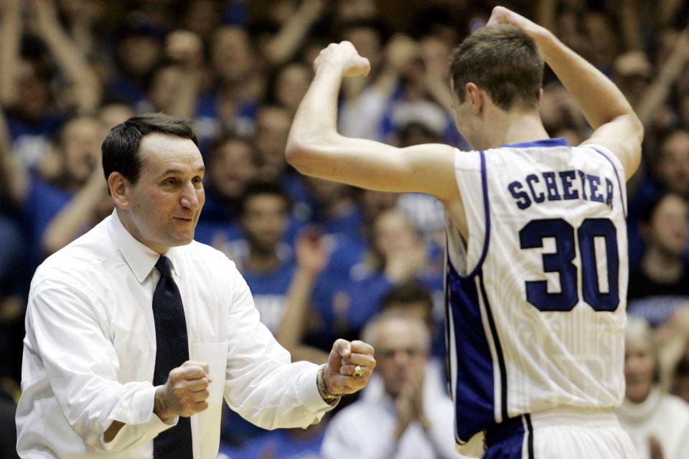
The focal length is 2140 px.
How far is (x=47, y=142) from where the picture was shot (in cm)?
1678

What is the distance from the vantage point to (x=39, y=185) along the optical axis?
51.9 feet

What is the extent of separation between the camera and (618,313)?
291 inches

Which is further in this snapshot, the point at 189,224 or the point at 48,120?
the point at 48,120

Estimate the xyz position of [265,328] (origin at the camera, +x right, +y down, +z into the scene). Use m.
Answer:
(-0.31, 0.39, 8.41)

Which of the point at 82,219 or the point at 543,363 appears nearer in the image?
the point at 543,363

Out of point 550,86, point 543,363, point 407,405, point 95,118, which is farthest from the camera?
point 550,86

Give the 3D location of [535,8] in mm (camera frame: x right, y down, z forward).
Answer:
(1887, -2185, 21141)

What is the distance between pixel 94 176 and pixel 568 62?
7582mm

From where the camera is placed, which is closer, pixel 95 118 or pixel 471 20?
pixel 95 118

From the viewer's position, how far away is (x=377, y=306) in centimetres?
1509

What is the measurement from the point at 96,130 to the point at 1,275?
1421 millimetres

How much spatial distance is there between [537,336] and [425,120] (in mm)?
10855

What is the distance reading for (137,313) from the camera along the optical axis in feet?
24.8

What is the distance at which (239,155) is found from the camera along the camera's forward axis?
53.8ft

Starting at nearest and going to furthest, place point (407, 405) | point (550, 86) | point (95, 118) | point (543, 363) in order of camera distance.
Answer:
point (543, 363) < point (407, 405) < point (95, 118) < point (550, 86)

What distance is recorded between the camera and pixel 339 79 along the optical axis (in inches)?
297

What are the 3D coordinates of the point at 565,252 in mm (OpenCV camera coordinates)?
(743, 76, 7211)

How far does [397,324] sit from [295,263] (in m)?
2.37

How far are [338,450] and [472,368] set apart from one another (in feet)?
20.5

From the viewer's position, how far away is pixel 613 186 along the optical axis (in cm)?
751

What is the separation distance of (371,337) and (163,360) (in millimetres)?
6587

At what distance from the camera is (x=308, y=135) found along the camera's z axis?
715 cm
